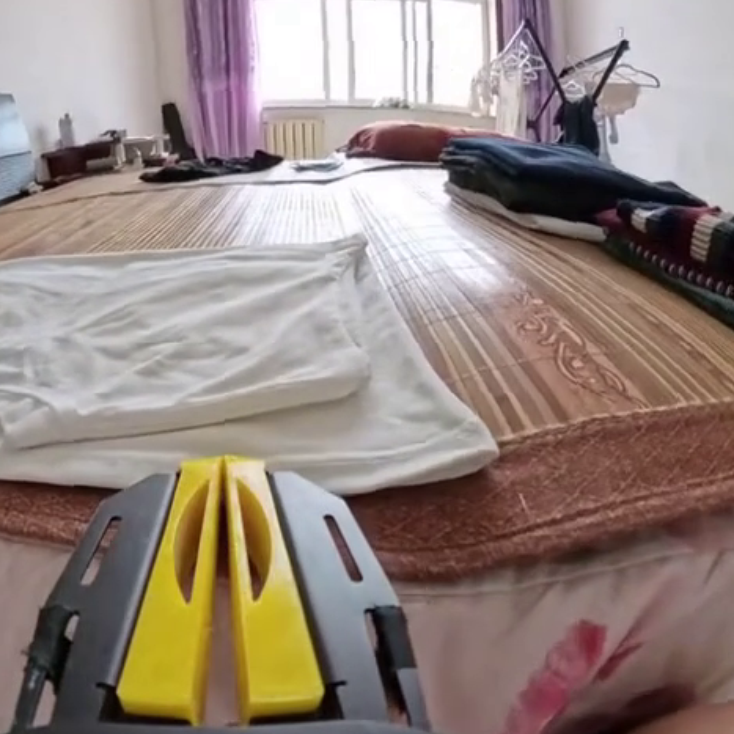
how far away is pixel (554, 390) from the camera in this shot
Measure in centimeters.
Around 32.6cm.
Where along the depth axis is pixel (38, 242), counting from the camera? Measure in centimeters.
Around 76.2cm.
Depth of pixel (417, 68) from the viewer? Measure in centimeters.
Around 472.9cm.
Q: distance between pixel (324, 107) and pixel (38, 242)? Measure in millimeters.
Around 4811mm.
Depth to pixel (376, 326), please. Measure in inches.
Around 17.5in.
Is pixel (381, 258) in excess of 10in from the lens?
Yes.
